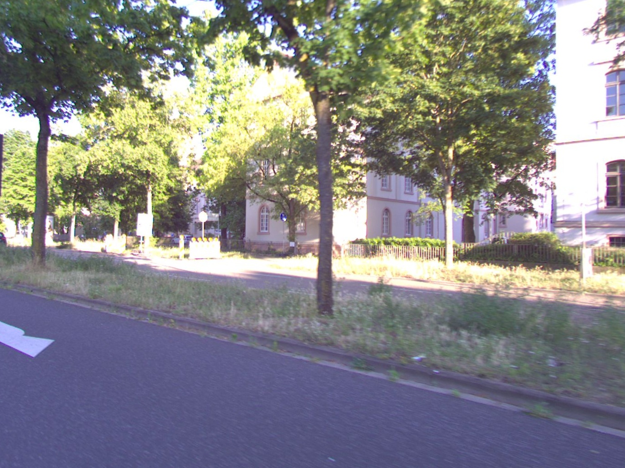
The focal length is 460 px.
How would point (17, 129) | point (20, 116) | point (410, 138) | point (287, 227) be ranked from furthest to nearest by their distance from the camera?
point (17, 129) > point (287, 227) > point (410, 138) > point (20, 116)

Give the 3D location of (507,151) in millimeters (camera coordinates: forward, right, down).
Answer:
(17634, 7198, -2994)

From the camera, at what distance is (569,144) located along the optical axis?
23.4 m

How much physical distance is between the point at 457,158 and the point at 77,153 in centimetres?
3055

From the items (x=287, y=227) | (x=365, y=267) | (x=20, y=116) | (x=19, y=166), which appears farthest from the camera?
(x=19, y=166)

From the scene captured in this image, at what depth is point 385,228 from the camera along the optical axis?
3936 centimetres

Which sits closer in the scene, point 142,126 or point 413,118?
point 413,118

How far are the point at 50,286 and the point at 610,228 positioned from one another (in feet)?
76.4

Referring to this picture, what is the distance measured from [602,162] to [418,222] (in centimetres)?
936

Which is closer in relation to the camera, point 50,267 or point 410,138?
point 50,267

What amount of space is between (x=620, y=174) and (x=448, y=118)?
10.0 meters

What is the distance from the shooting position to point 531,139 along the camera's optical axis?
16902 millimetres

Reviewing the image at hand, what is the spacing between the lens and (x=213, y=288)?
931cm

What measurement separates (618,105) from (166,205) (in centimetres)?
3928

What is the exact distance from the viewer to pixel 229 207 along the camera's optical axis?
4055 centimetres

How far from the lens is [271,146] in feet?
102

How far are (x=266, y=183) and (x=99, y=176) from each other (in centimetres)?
1739

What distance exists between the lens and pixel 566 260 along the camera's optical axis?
65.1 feet

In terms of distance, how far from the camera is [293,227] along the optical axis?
3152 centimetres

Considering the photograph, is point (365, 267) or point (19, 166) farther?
point (19, 166)

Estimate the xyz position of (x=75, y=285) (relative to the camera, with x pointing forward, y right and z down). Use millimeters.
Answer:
(9752, -5270, 1111)

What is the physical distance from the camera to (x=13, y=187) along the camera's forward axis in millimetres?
53067

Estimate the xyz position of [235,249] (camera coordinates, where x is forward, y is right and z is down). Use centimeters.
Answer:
(3487, -598, 119)
